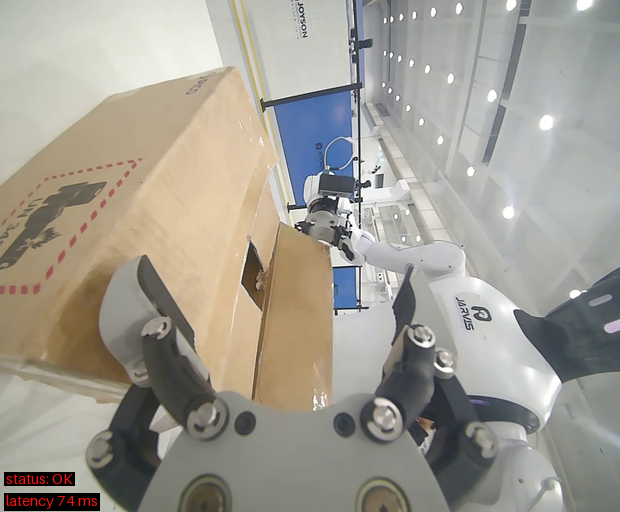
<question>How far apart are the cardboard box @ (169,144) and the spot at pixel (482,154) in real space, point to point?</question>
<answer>6.31 m</answer>
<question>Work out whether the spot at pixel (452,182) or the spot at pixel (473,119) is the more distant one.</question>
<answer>the spot at pixel (452,182)</answer>
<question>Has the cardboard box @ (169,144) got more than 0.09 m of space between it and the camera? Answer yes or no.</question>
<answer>yes</answer>
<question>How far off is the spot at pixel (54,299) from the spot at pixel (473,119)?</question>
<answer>6.56 m</answer>
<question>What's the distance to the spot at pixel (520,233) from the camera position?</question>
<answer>3.99 m</answer>
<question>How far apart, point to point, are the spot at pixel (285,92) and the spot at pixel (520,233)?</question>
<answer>4.64 m</answer>
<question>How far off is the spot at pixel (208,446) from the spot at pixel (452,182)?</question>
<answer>6.85 m</answer>
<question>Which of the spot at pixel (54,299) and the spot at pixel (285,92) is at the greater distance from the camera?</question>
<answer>the spot at pixel (285,92)</answer>
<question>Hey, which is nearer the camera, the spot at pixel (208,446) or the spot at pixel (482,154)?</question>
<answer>the spot at pixel (208,446)</answer>
